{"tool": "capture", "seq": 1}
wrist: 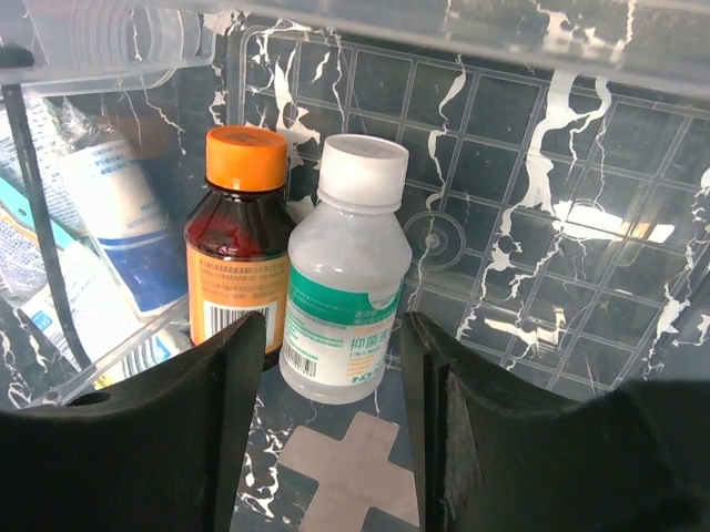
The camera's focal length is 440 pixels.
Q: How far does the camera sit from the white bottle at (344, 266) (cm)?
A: 14.9 centimeters or so.
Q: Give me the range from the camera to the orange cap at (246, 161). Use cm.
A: 14.8 centimeters.
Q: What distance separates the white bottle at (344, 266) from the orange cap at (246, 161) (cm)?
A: I get 4.9 centimeters.
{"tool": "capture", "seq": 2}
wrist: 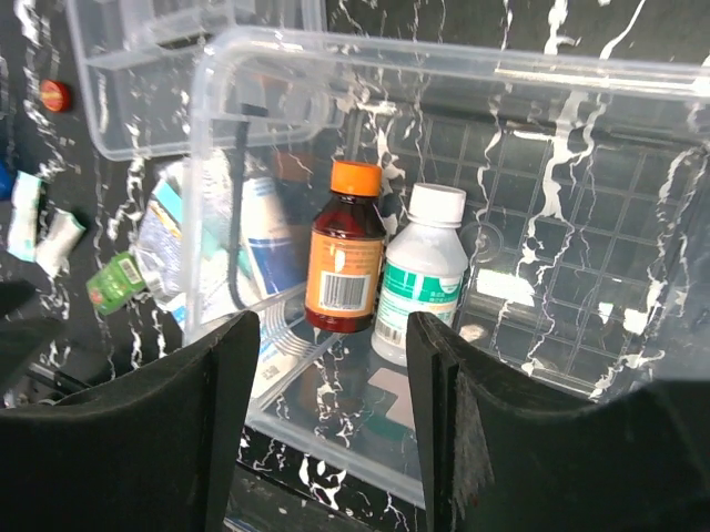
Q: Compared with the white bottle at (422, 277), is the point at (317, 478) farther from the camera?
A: Yes
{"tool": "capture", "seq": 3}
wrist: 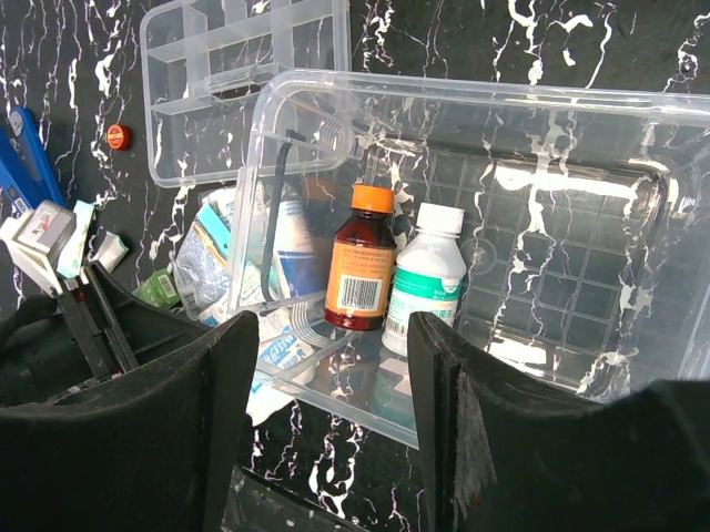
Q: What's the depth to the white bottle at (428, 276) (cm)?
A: Roughly 27.1 centimeters from the viewpoint.
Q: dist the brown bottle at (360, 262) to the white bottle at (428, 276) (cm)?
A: About 4.7 centimeters apart.
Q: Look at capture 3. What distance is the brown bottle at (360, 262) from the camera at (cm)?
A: 29.1 centimeters or so.
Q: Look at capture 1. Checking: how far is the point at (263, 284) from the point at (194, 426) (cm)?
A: Straight line: 9.3 centimeters.
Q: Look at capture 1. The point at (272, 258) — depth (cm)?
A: Its depth is about 16.3 centimeters.
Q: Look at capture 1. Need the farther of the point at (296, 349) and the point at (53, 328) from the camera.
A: The more distant is the point at (53, 328).
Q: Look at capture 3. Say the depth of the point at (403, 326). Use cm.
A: It's 28.0 centimeters away.
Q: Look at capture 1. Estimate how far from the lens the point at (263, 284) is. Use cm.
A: Estimated at 16.6 centimeters.
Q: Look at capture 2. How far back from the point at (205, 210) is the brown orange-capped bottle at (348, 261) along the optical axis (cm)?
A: Depth difference is 5.7 centimeters.
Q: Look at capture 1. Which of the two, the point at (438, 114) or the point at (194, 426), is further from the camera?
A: The point at (438, 114), by depth.
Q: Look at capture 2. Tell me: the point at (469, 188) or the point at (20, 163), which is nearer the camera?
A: Pretty sure it's the point at (469, 188).
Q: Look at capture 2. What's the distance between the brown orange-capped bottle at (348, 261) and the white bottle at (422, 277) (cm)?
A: That's roughly 4.4 centimeters.
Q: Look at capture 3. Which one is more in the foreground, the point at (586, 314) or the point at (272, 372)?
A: The point at (272, 372), I think.
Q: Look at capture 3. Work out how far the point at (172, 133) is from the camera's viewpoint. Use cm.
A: I'd estimate 41.5 centimeters.
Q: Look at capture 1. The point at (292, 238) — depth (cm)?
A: That's 16.1 centimeters.
